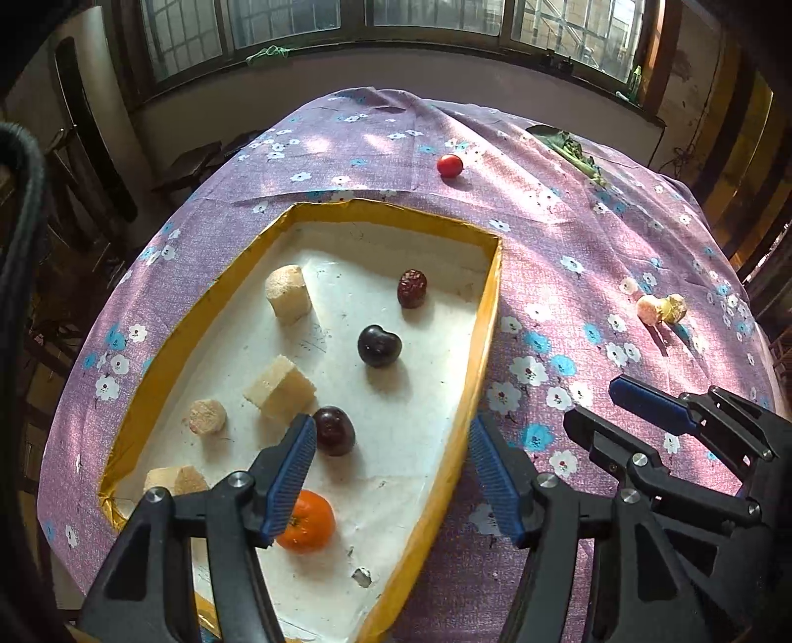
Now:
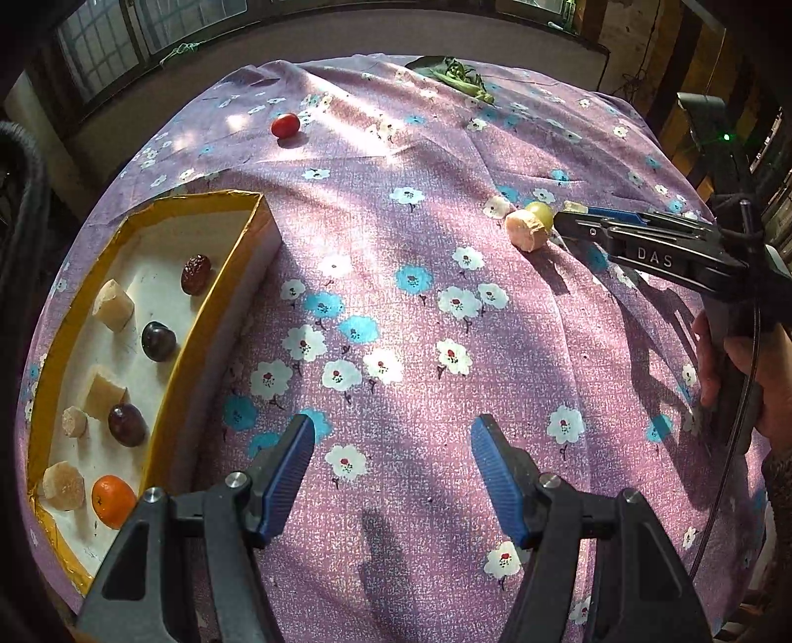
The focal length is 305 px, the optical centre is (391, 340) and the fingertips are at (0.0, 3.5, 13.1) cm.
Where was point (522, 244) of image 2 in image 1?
[645, 319]
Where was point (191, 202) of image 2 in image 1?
[410, 216]
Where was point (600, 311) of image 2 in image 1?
[685, 371]
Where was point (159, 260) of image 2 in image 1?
[339, 260]
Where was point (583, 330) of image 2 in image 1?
[678, 381]
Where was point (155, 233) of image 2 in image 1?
[329, 231]
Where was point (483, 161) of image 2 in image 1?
[610, 244]
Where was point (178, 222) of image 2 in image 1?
[372, 229]
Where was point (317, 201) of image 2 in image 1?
[514, 252]
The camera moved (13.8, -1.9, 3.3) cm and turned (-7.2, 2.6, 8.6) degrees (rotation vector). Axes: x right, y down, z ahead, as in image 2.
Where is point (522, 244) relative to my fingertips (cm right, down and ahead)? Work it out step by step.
In image 1: (645, 319)
Lens distortion: too large to triangulate
Depth ≈ 18.7 cm
Right of the camera ≈ 8.9 cm
Down from the camera ≈ -6.6 cm
From the fingertips = (right, down, depth) − fingertips = (8.9, -6.6, 18.7) − (0.0, 3.5, 13.1) = (8.9, -10.1, 5.6) cm
Would the fingertips close on that exact spot? no
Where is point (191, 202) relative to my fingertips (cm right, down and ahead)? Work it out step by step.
In image 1: (410, 216)
Lens distortion: too large to triangulate
Depth ≈ 17.6 cm
Right of the camera ≈ -15.1 cm
Down from the camera ≈ -10.4 cm
From the fingertips = (right, down, depth) − fingertips = (-15.1, -10.4, 17.6) − (0.0, 3.5, 13.1) = (-15.1, -13.9, 4.5) cm
Would the fingertips close on that exact spot? no
